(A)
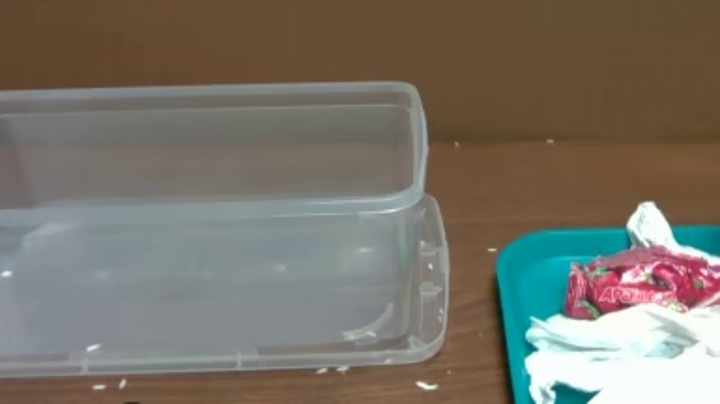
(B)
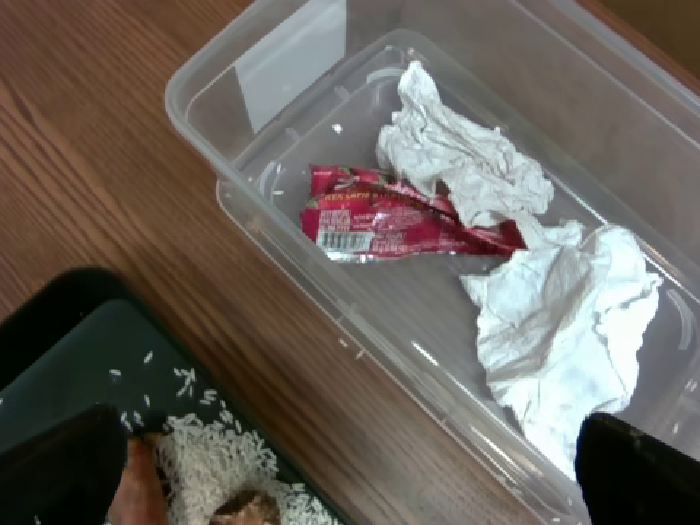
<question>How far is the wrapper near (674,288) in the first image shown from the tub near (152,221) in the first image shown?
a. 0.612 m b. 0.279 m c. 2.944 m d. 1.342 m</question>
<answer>b.</answer>
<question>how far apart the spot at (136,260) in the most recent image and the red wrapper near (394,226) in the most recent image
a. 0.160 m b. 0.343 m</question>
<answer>a.</answer>
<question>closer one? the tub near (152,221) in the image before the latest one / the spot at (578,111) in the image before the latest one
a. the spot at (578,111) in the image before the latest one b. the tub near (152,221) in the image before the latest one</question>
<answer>b.</answer>
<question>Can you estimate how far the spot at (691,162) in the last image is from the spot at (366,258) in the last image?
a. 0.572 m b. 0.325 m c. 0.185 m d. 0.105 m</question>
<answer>c.</answer>
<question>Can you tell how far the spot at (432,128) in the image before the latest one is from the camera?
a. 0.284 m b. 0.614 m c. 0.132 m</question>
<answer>b.</answer>
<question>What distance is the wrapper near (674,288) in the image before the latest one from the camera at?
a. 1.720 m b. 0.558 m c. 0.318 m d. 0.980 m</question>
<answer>c.</answer>
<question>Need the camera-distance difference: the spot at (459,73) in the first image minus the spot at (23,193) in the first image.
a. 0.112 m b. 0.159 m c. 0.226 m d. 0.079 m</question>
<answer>d.</answer>
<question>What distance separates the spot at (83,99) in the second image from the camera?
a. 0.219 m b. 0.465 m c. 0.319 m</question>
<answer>c.</answer>
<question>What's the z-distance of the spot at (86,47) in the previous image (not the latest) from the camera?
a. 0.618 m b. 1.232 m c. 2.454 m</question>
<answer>a.</answer>
